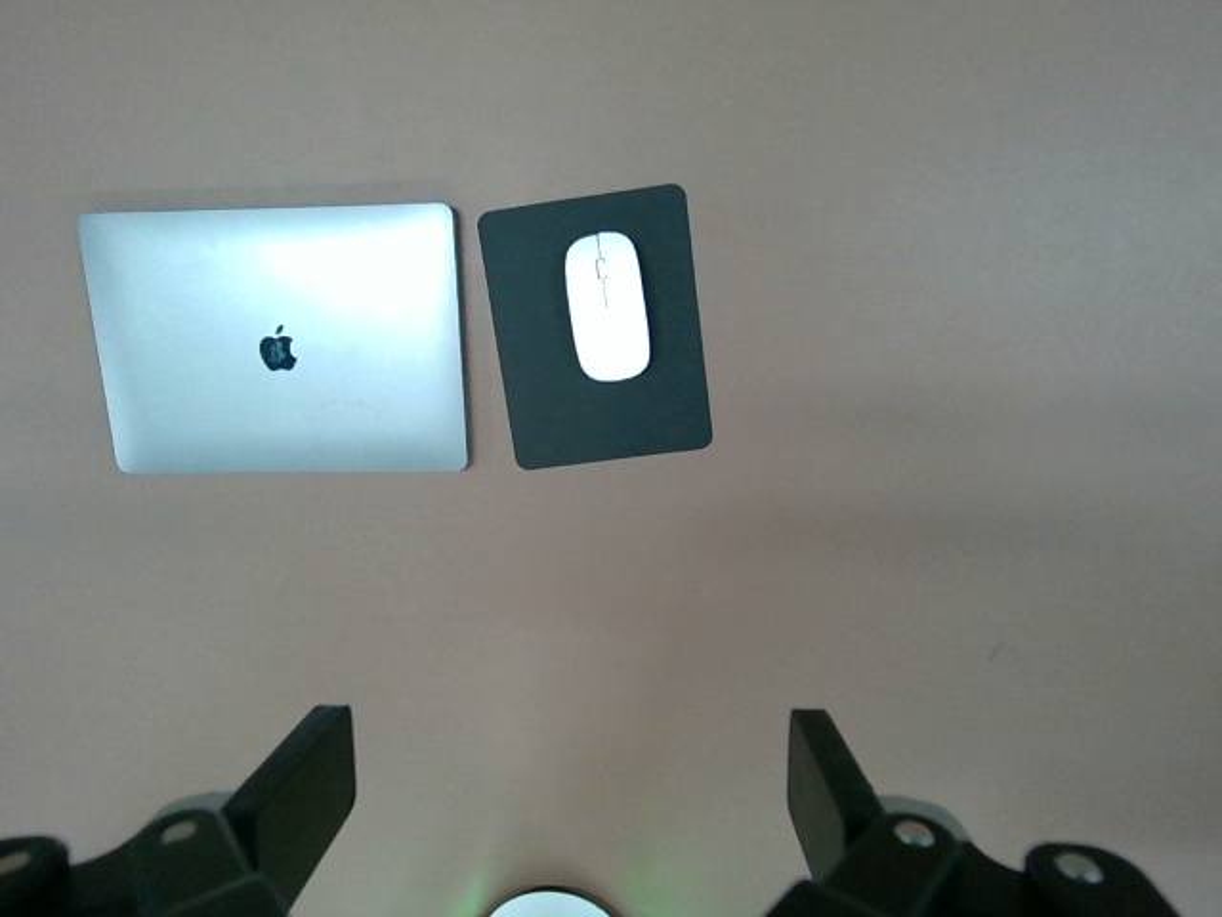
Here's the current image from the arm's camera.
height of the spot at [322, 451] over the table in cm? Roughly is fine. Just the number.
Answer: 0
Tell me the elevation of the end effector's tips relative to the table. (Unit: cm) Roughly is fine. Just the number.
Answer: 45
